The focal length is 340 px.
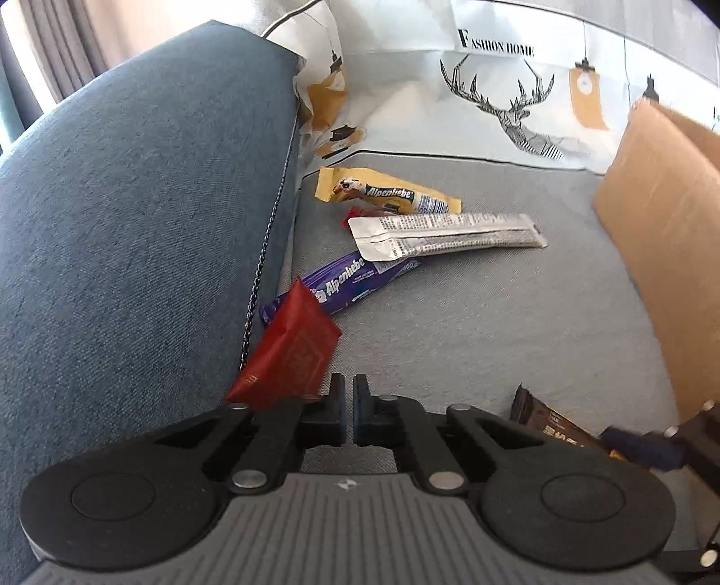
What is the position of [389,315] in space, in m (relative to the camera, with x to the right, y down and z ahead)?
(0.026, 0.009, 0.216)

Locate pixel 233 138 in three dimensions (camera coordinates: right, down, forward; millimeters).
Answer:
(-66, -92, 166)

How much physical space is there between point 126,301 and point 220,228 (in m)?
0.070

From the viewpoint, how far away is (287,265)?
253 mm

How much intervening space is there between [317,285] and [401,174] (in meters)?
0.155

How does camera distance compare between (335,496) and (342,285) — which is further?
(342,285)

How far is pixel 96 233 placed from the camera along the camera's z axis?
8.3 cm

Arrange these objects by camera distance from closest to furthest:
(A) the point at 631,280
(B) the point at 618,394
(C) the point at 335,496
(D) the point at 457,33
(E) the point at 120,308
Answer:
(C) the point at 335,496, (E) the point at 120,308, (B) the point at 618,394, (A) the point at 631,280, (D) the point at 457,33

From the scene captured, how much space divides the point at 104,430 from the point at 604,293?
0.306 meters

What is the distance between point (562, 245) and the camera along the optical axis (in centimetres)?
23.8

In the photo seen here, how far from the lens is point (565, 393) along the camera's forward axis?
0.171m

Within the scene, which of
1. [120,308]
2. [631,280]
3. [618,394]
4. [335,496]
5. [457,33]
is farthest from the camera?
[457,33]

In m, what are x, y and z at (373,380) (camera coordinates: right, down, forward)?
(0.014, 0.047, 0.192)

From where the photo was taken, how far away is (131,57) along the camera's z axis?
47.1cm

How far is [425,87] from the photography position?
1.225 ft

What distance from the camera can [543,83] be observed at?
0.359m

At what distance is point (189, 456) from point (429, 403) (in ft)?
0.471

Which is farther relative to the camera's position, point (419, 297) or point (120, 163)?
point (419, 297)

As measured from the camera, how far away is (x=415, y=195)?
238mm

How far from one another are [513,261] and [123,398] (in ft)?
0.824

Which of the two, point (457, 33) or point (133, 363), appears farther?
point (457, 33)

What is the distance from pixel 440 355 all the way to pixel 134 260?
169 mm

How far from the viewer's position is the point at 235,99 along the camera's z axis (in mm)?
175
